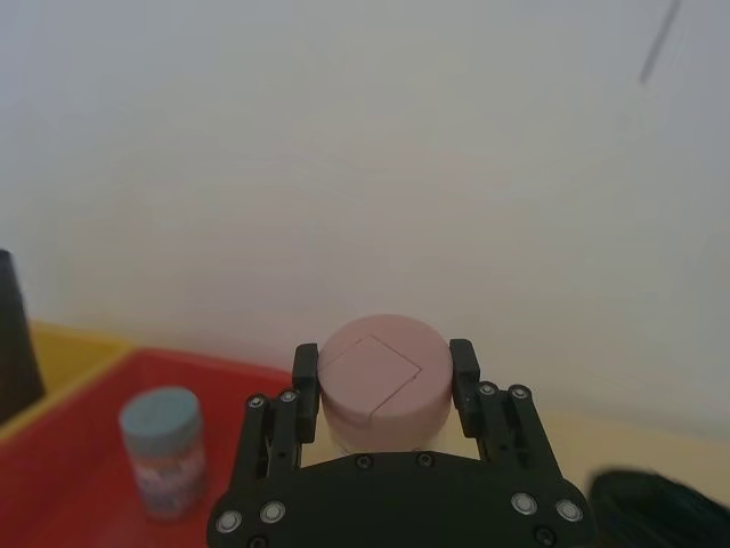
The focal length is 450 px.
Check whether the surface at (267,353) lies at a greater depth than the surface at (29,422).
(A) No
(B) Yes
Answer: (B) Yes
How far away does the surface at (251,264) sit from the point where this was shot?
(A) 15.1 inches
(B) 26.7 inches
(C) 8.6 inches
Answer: (A) 15.1 inches
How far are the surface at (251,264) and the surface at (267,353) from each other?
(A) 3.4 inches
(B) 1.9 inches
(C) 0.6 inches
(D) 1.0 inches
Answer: (A) 3.4 inches
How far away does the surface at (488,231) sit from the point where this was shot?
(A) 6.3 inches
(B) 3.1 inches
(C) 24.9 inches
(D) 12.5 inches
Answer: (D) 12.5 inches
